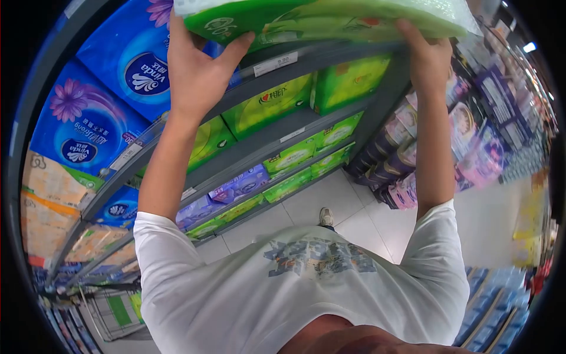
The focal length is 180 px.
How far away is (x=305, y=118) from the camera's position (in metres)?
0.722

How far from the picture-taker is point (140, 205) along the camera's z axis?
0.211 m

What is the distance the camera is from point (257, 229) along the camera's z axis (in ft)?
4.878

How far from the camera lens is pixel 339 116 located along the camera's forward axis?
0.721 meters

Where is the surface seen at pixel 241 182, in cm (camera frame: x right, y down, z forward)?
(-19.7, 1.2, 77.0)

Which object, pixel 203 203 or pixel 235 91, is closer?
pixel 235 91

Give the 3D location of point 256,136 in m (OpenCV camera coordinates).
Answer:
(-0.124, -0.170, 0.706)

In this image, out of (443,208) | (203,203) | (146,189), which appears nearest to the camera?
(146,189)

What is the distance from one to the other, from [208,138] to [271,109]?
0.234 m

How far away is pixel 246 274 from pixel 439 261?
291 mm

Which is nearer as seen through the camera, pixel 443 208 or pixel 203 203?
pixel 443 208

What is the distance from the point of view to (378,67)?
52.9 centimetres

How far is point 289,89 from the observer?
550 mm

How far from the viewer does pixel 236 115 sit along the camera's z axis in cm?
53.0

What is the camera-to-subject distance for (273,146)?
0.657 m

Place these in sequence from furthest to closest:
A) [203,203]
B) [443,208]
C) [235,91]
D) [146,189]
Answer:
[203,203]
[235,91]
[443,208]
[146,189]

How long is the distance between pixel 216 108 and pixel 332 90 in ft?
1.339

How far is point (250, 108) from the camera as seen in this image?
54.2 centimetres

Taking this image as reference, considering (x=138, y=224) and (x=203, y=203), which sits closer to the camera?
(x=138, y=224)

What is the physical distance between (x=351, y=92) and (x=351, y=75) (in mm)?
98

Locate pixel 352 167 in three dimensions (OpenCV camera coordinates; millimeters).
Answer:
(512, -96, 1376)

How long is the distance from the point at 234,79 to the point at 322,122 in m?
0.460

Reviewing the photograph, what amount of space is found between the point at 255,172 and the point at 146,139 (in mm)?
513
